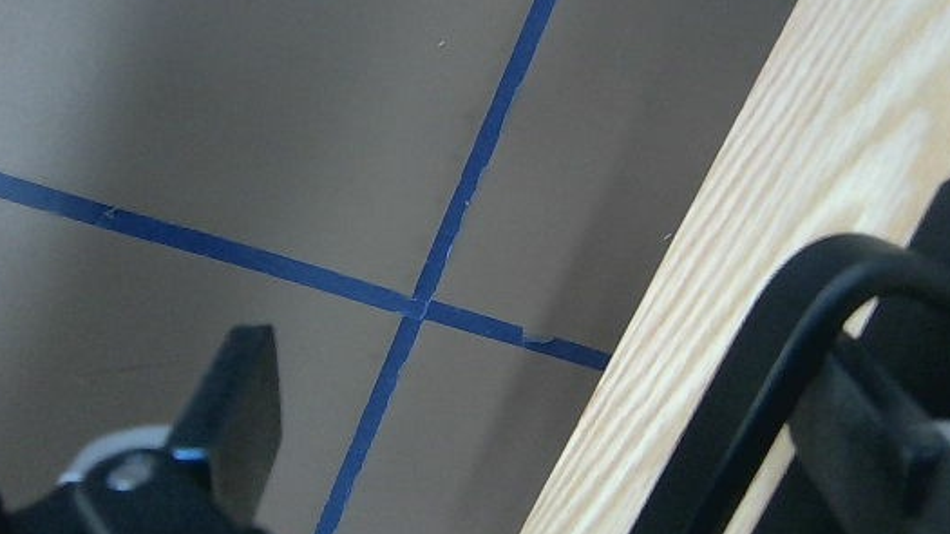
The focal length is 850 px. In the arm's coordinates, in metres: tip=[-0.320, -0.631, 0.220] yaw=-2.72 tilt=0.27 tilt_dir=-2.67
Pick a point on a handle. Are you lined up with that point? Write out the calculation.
Handle: at (798, 326)
Going straight down, the gripper lands at: (371, 140)
Error right in the picture ≈ 0.035 m
Error up in the picture ≈ 0.012 m, ignoring height (the point only appears below the landing spot because of the viewpoint)
Picture right, in the arm's axes = (cos(yaw), sin(yaw)) = (cos(-2.72), sin(-2.72)) = (-0.912, -0.409)
Picture up, in the arm's axes = (-sin(yaw), cos(yaw)) = (0.409, -0.912)
Move = error right × picture right + error up × picture up = 0.035 × (-0.912, -0.409) + 0.012 × (0.409, -0.912) = (-0.027, -0.025) m
Goal = tip + move = (-0.320, -0.631) + (-0.027, -0.025) = (-0.347, -0.656) m
Length of the move = √((-0.027)² + (-0.025)²) = 0.037 m
Lined up (within 0.02 m)? 0.037 ≥ 0.02, so no
